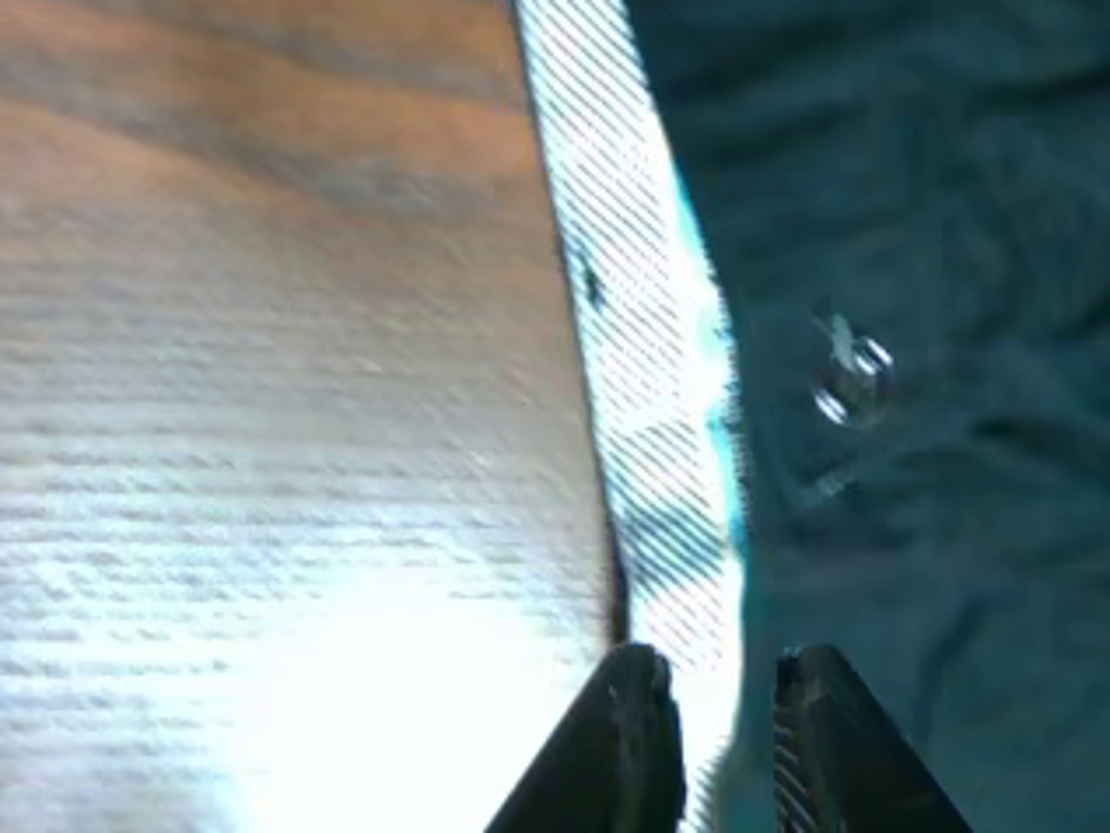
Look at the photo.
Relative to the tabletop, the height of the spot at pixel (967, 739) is 1.6 centimetres.
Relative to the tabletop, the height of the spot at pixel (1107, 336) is 1.6 centimetres.
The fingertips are 10.3 centimetres off the tabletop.
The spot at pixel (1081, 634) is 1.9 centimetres above the tabletop.
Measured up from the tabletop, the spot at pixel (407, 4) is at 0.0 centimetres.
